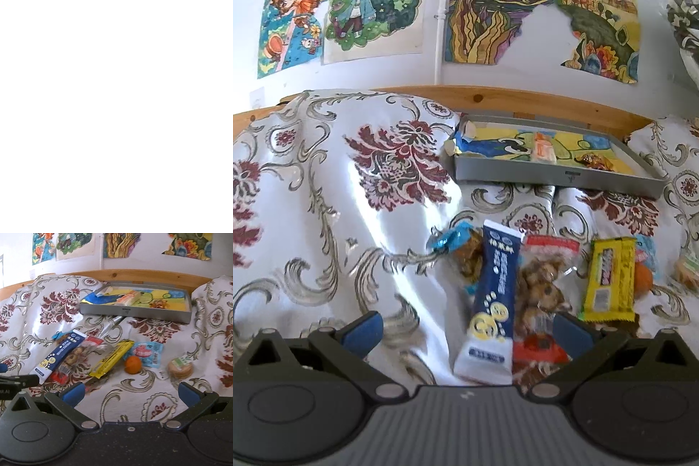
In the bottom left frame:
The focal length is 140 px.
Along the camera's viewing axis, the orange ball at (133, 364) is 28.7 cm out.
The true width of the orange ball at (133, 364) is 3.5 cm.
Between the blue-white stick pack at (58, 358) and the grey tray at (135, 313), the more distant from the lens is the grey tray.
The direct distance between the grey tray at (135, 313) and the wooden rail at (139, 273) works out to 28.0 cm.
